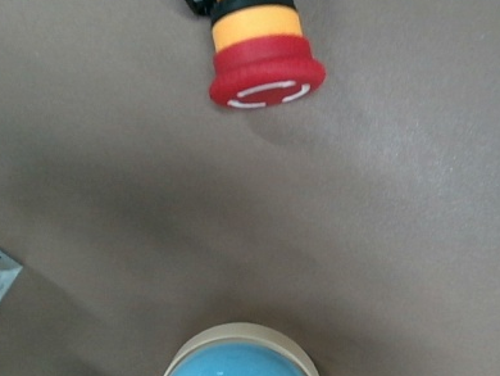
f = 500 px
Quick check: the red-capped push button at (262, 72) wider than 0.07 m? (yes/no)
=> no
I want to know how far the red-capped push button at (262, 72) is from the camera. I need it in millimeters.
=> approx. 146 mm
